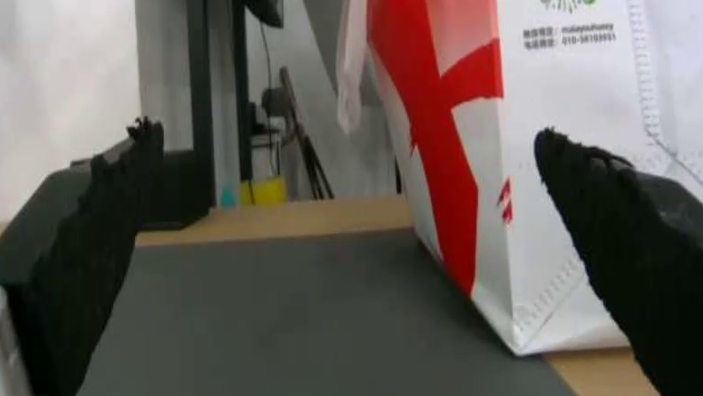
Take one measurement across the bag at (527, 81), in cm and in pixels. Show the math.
Physical size ~ 22.8 cm
Endpoints: (337, 110), (649, 63)
Size in pixels = sqrt((649 - 337)**2 + (110 - 63)**2) = 316 px
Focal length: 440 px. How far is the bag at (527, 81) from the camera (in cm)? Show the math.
Distance = focal length * physical size / size in pixels = 440 * 22.8 / 316 = 31.7 cm
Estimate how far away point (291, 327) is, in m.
0.359
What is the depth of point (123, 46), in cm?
88.4
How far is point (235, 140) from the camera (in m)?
1.456
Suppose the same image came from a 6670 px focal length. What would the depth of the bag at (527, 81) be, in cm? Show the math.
Distance = focal length * physical size / size in pixels = 6670 * 22.8 / 316 = 481.3 cm
